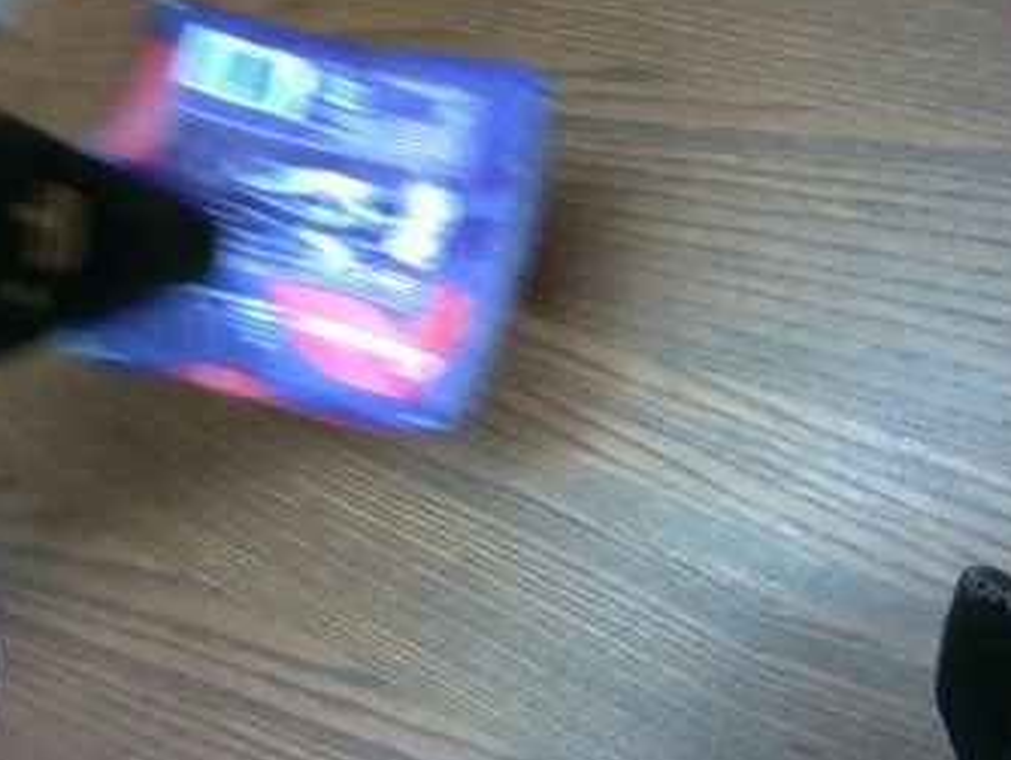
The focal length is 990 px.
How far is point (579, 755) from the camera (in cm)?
37.0
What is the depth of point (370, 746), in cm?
39.8
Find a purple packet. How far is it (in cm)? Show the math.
Pixel: (352, 152)
Opposite edges: (274, 399), (344, 43)
Apparent size = sqrt((344 - 274)^2 + (399 - 43)^2) = 363 px
Real size ≈ 11.3 cm
Depth = focal length * real size / apparent size = 990 * 11.3 / 363 = 30.8 cm
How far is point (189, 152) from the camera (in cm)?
31.3
